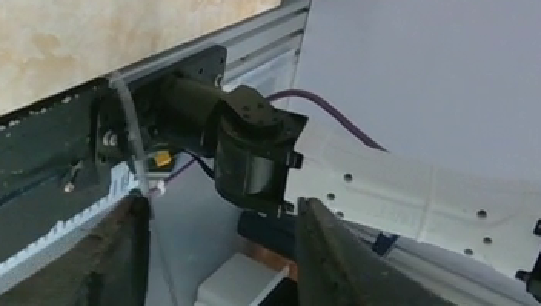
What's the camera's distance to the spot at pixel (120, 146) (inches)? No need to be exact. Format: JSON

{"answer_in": 22}

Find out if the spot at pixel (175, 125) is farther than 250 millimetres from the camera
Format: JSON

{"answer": true}

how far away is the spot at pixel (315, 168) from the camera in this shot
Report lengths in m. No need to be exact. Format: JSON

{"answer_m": 0.52}

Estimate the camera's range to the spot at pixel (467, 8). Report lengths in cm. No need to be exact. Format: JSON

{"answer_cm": 76}

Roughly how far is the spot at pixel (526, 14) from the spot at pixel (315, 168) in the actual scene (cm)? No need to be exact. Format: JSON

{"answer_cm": 36}

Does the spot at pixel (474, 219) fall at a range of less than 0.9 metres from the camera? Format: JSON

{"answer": true}

